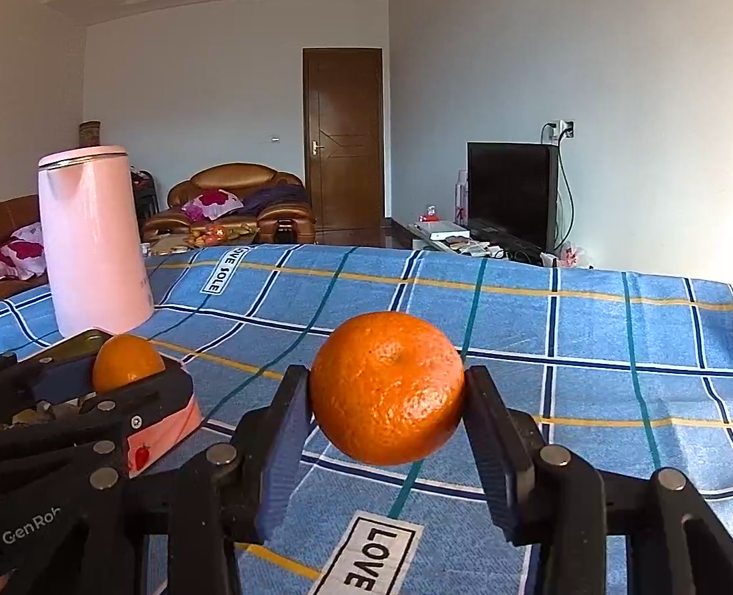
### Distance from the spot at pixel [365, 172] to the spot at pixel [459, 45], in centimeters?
The distance is about 222.4 cm.

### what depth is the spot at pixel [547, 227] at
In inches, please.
About 58.8 in from the camera.

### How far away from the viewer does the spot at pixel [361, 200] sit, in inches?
I'd say 177.9 in.

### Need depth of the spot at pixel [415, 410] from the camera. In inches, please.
It's roughly 4.0 in from the lens.

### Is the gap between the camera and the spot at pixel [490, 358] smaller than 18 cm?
no

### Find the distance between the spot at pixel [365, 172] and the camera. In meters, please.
4.433 m or so.

